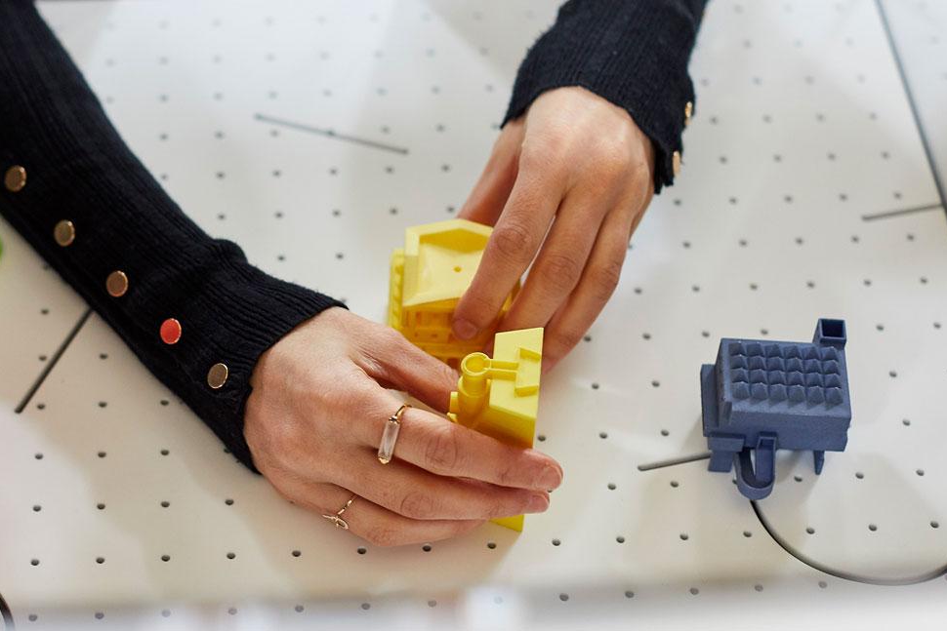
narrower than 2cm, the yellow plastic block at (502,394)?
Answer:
No.
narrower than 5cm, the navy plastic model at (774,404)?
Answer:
No.
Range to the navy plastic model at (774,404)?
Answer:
~115.2cm.
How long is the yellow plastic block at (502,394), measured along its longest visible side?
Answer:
~9.6cm.
